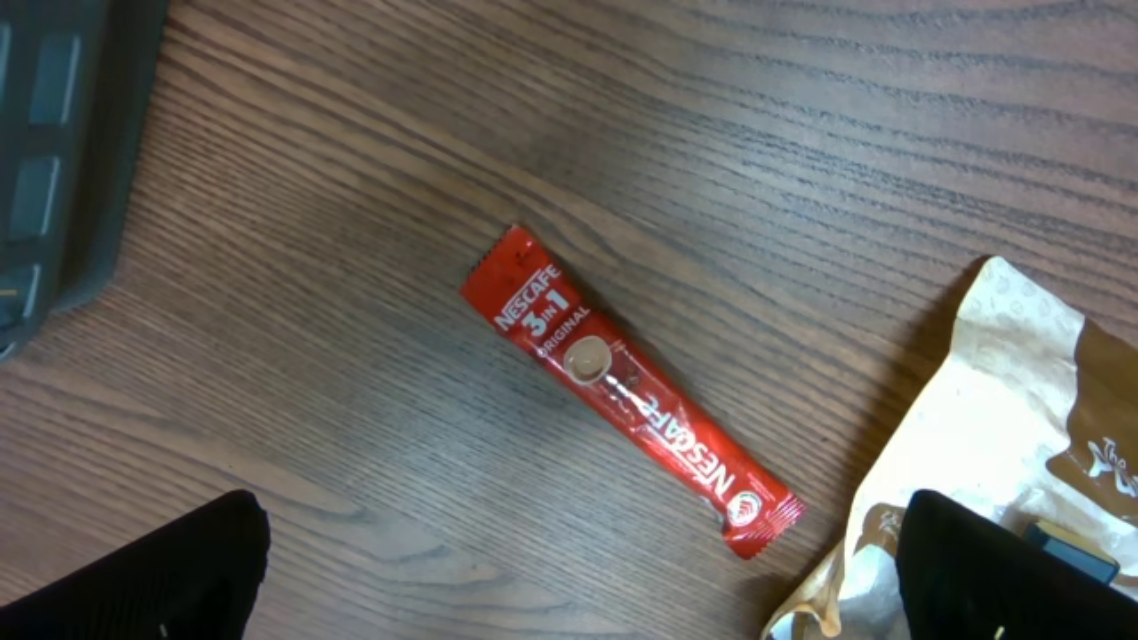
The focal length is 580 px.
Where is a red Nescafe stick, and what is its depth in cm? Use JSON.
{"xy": [520, 290], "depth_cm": 20.8}
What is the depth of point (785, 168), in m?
0.197
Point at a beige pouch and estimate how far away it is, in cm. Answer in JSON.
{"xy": [1014, 438], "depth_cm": 18.5}
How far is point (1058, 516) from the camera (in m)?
0.190
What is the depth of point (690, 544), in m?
0.241
